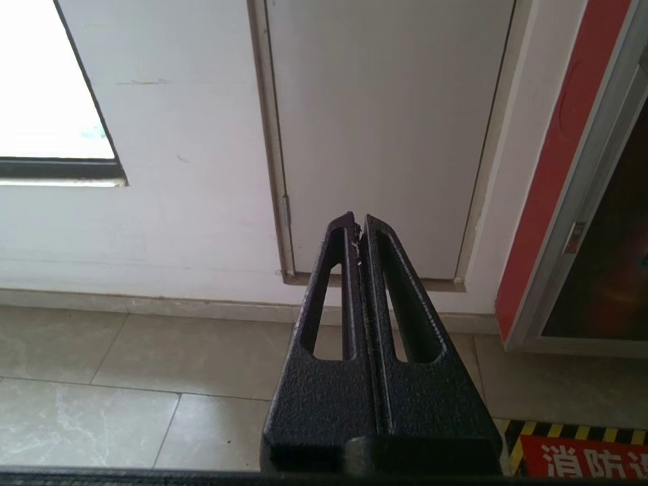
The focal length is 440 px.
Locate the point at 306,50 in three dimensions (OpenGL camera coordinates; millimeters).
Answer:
(-37, 418, -965)

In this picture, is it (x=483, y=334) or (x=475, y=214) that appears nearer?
(x=475, y=214)

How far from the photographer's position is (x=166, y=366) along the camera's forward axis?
1.400 metres

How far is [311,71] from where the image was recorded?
0.995m

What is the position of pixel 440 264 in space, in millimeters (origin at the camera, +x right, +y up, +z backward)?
(351, -64, -1327)

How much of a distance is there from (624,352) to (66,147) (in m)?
1.620

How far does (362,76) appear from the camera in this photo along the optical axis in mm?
989

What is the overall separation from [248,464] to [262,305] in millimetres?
492

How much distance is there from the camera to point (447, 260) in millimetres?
1316

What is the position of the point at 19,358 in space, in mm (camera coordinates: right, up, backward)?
(-1019, -388, -1457)

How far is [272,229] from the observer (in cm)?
126.4

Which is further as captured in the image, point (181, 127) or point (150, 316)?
point (150, 316)

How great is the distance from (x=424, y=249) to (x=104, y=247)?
3.253ft

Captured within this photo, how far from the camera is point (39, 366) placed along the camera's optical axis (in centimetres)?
142.8

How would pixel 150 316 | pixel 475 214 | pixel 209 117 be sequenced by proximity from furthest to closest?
pixel 150 316 > pixel 475 214 > pixel 209 117

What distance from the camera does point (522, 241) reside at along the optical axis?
3.709 feet

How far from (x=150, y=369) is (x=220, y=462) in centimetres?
40.1

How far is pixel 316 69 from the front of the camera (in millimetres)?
989

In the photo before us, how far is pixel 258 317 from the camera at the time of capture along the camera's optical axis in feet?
4.939

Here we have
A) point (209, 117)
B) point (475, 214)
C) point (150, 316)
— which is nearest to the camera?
point (209, 117)

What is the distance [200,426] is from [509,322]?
90.6 cm

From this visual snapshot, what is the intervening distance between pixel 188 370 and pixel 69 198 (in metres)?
0.625

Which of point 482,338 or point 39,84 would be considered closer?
point 39,84
